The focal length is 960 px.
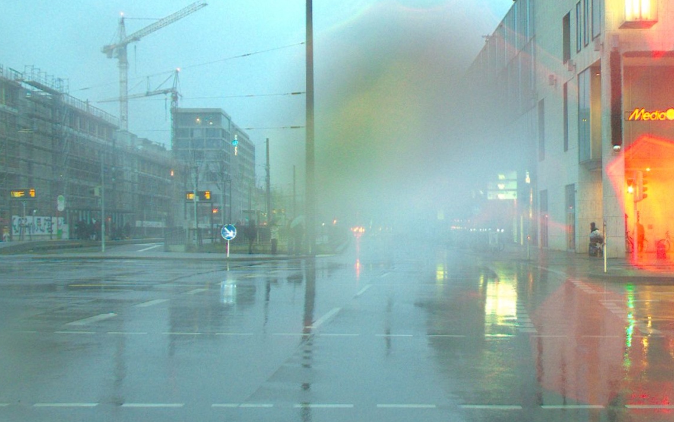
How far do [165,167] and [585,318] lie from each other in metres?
23.7

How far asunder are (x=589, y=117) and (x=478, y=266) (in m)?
12.3

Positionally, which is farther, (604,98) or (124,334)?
(604,98)

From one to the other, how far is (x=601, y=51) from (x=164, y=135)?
822 inches

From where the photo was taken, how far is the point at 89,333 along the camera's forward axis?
13.0 m

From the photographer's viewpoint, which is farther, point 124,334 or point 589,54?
point 589,54

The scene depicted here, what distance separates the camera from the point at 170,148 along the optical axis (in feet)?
129

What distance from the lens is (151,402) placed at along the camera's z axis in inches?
317

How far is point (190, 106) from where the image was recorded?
39428 mm

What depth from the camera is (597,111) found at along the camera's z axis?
47660 millimetres

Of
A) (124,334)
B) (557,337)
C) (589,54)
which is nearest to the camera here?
(124,334)

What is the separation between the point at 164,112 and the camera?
1548 inches

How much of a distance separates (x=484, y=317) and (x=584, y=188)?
10.4 metres

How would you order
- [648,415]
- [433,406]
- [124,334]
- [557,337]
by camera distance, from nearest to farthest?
[648,415], [433,406], [124,334], [557,337]

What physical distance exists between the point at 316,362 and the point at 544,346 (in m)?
47.1

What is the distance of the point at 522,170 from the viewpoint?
2206 inches

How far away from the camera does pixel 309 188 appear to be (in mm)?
45855

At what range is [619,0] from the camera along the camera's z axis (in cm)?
1076

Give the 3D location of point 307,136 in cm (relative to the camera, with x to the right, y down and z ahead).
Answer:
(-137, -338, 4590)

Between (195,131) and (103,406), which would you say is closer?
(103,406)

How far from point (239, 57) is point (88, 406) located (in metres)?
39.4

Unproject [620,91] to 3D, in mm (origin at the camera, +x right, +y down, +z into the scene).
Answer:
(13288, -5332, 44070)

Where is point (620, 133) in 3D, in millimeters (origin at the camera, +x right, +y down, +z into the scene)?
(13299, -3486, 44086)
